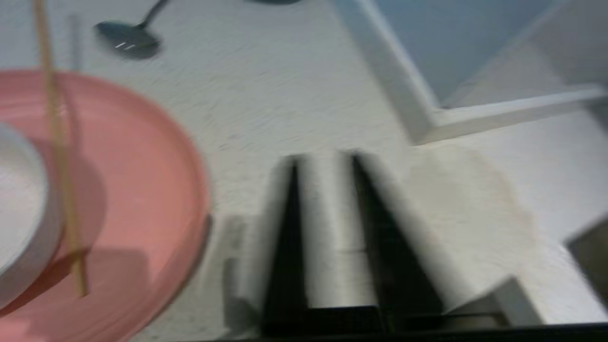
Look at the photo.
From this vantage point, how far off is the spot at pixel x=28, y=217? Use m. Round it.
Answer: roughly 0.19 m
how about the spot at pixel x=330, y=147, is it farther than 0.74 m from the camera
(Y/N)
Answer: N
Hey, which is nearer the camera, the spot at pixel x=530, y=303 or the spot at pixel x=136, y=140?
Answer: the spot at pixel x=136, y=140
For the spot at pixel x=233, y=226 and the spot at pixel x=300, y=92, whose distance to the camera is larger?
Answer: the spot at pixel x=300, y=92
